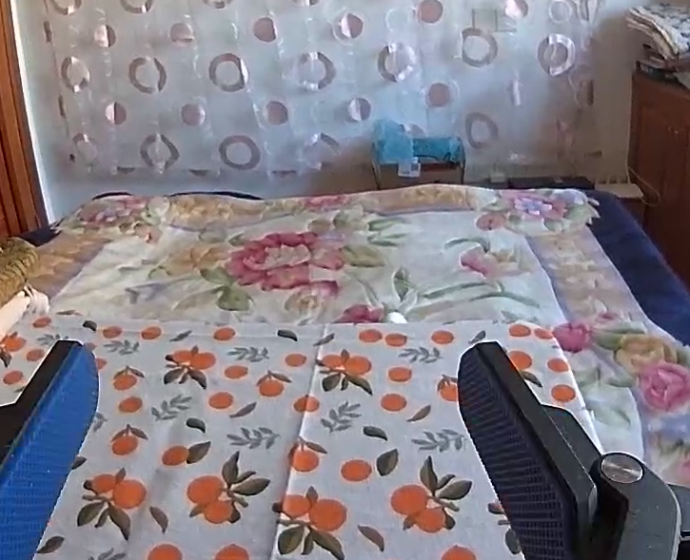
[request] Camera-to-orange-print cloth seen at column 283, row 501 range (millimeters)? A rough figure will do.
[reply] 358 mm
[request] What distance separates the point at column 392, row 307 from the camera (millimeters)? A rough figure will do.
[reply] 1050 mm
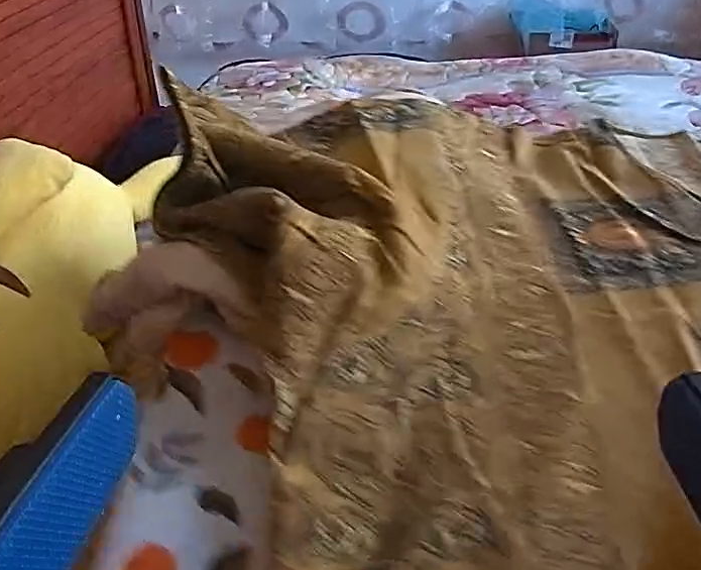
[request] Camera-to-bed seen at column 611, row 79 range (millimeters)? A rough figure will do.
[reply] 1237 mm
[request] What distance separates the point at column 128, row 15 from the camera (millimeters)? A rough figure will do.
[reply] 1093 mm
